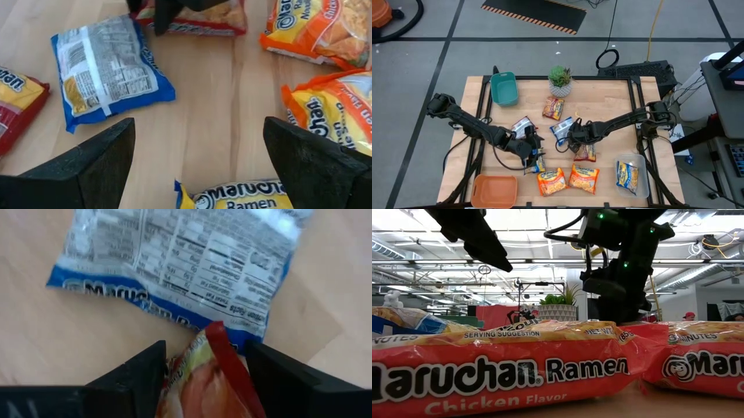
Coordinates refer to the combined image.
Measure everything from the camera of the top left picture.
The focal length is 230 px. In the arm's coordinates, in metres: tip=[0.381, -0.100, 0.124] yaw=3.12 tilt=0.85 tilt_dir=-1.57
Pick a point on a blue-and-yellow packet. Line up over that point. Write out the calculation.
Blue-and-yellow packet: pixel (238, 199)
Spot straight below the gripper: (195, 171)
Offset right in the picture ≈ 0.032 m
Offset up in the picture ≈ -0.026 m
Picture right, in the arm's axes = (cos(yaw), sin(yaw)) = (cos(3.12), sin(3.12)) = (-1.000, 0.022)
Picture up, in the arm's axes = (-sin(yaw), cos(yaw)) = (-0.022, -1.000)
Move = offset right · picture right + offset up · picture up = 0.032 · (-1.000, 0.022) + (-0.026) · (-0.022, -1.000) = (-0.031, 0.027) m
Goal = tip + move = (0.381, -0.100) + (-0.031, 0.027) = (0.350, -0.073) m
Length of the move = √((-0.031)² + 0.027²) = 0.041 m
Lined up before moving (within 0.02 m)? 0.041 ≥ 0.02, so no
